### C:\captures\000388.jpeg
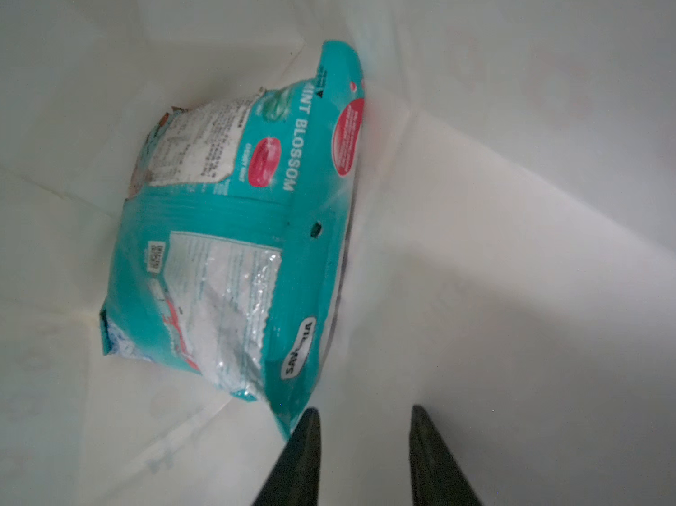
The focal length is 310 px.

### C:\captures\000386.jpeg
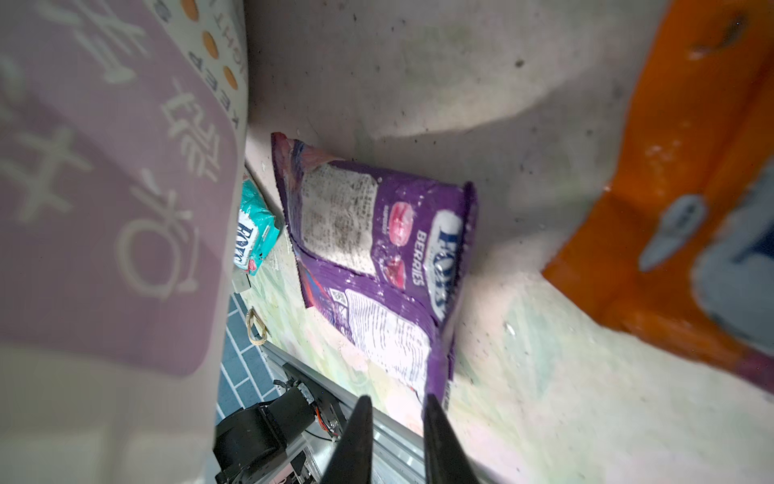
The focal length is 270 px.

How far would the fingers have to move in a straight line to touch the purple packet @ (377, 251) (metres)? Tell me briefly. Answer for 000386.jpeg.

About 0.057 m straight-line.

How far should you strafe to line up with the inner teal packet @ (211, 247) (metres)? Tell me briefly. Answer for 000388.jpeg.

Roughly 0.052 m left for the inner teal packet @ (211, 247).

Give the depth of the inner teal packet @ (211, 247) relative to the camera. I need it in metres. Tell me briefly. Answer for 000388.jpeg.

0.109 m from the camera.

